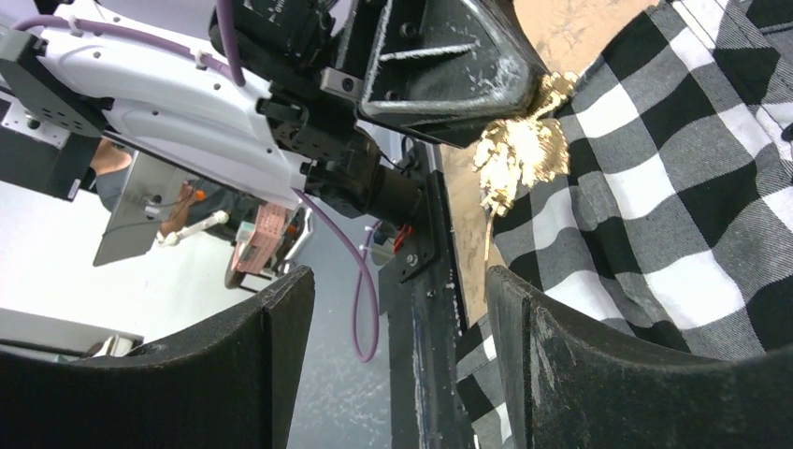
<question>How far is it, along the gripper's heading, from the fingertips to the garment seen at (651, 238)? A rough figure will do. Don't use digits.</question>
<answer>Eight centimetres</answer>
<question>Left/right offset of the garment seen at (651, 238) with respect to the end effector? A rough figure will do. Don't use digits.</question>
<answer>Sixteen centimetres to the right</answer>
